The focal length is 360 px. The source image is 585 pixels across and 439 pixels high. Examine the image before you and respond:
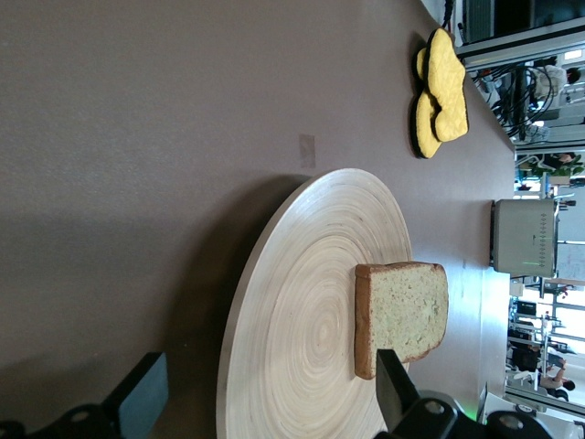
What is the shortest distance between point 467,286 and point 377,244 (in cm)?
63.5

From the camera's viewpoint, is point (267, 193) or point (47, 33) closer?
point (47, 33)

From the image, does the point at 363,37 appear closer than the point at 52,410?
No

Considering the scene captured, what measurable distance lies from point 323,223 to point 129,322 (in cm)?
16.5

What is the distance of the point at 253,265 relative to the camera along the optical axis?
0.20m

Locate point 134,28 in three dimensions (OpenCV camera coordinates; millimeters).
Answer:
(-85, -103, 186)

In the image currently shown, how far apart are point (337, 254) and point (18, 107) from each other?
25.6cm

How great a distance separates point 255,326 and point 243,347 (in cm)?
2.0

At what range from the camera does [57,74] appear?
158 mm

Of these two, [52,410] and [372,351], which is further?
[372,351]

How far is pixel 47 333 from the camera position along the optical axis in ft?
0.52

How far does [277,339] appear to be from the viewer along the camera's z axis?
26.6cm

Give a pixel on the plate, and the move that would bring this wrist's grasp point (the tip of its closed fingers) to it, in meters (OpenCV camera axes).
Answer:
(302, 302), offset (0.016, 0.003, 0.131)

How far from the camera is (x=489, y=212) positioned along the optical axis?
1.15 metres

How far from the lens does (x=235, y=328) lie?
0.19 metres

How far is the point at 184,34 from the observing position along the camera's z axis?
0.21 meters

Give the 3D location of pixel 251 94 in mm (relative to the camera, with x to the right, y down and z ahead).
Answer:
(-32, -94, 258)

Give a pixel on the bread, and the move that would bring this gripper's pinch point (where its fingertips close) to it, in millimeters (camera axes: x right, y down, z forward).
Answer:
(407, 306), offset (133, 29, 224)

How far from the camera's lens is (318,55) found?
0.33 metres
